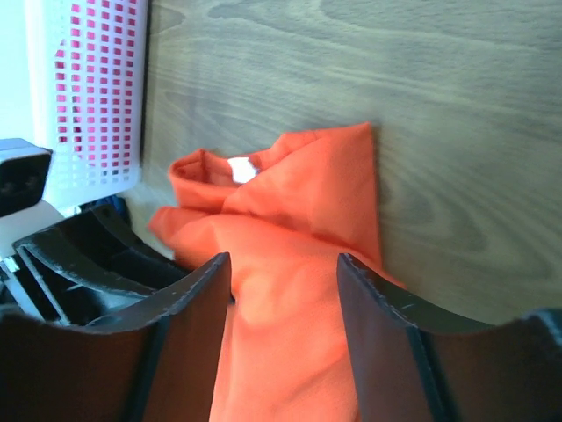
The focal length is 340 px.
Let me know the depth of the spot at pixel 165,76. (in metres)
0.38 metres

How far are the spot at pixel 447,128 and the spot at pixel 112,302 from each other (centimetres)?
21 centimetres

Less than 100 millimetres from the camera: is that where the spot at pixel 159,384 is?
yes

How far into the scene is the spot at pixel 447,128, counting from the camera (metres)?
0.14 metres

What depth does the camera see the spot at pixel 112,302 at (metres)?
0.21 metres

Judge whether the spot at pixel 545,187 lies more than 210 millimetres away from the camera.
no

